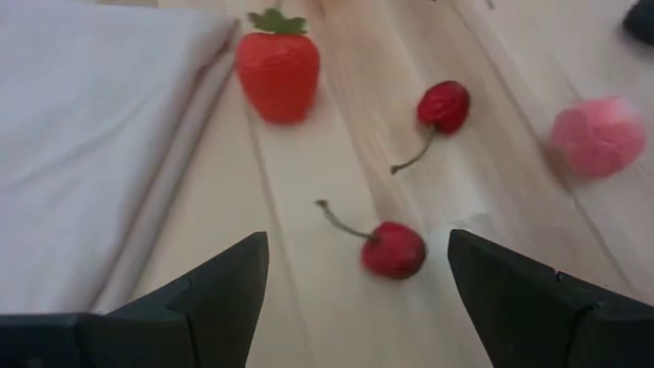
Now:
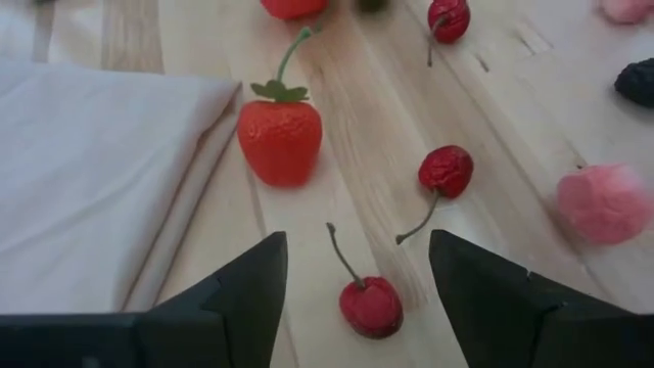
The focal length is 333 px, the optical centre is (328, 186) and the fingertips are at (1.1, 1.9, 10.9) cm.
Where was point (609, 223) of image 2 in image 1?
[601, 155]
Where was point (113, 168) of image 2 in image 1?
[110, 106]
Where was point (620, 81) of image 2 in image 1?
[630, 18]
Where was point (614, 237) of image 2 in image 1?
[605, 169]
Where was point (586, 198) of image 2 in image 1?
[580, 131]
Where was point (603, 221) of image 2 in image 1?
[595, 153]
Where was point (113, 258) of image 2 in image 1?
[114, 193]
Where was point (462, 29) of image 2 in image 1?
out of view
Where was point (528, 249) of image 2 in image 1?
[521, 185]
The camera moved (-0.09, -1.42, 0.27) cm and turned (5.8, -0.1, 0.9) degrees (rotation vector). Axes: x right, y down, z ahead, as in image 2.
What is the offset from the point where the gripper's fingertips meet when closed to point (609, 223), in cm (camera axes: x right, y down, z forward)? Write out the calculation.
In image 1: (601, 155)
Lens distortion: small
Corrected for the turn = (601, 155) rotated by (-5.8, 0.1, -0.9) degrees = (600, 185)
Parallax in y = 185 − 223 = -38 px
Pixels from centre = 185 − 186 = -1 px
Depth = (focal length × move down − pixels from centre × move ahead) ÷ parallax = (333 × (-1.42) − (-1) × 0.27) ÷ (-38) = (-472.86 − (-0.27)) ÷ (-38) = -472.59 ÷ (-38) = 12.4 cm
Right of the camera = (x − centre x) × depth ÷ focal length = (609 − 328) × 12.4 ÷ 333 = 10.5 cm
Down from the camera = (y − centre y) × depth ÷ focal length = (223 − 186) × 12.4 ÷ 333 = 1.4 cm
From the fingertips = (right, down, depth) − fingertips = (10.5, 1.4, 12.4) − (1.1, 1.9, 10.9) = (9.4, -0.5, 1.5) cm
Between the fingers? no
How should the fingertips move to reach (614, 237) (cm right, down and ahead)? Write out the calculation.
In image 1: (605, 169)
Lens distortion: small
Corrected for the turn = (605, 169) rotated by (-5.8, 0.1, -0.9) degrees = (606, 198)
Parallax in y = 198 − 237 = -39 px
Pixels from centre = 198 − 186 = 12 px
Depth = (focal length × move down − pixels from centre × move ahead) ÷ parallax = (333 × (-1.42) − 12 × 0.27) ÷ (-39) = (-472.86 − 3.24) ÷ (-39) = -476.1 ÷ (-39) = 12.2 cm
Right of the camera = (x − centre x) × depth ÷ focal length = (614 − 328) × 12.2 ÷ 333 = 10.5 cm
Down from the camera = (y − centre y) × depth ÷ focal length = (237 − 186) × 12.2 ÷ 333 = 1.9 cm
From the fingertips = (right, down, depth) − fingertips = (10.5, 1.9, 12.2) − (1.1, 1.9, 10.9) = (9.4, 0.0, 1.3) cm
Between the fingers? no
